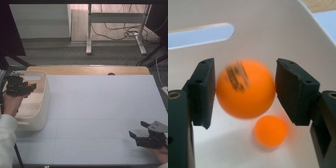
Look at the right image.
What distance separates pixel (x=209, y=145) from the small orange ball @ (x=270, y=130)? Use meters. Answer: 0.08 m.
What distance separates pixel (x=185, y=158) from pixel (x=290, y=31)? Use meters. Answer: 0.14 m.
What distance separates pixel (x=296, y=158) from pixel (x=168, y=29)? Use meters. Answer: 0.21 m.
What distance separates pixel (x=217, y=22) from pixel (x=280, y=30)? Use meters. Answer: 0.06 m.
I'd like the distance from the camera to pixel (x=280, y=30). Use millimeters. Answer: 156 mm.
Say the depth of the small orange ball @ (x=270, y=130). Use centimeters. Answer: 20 cm.
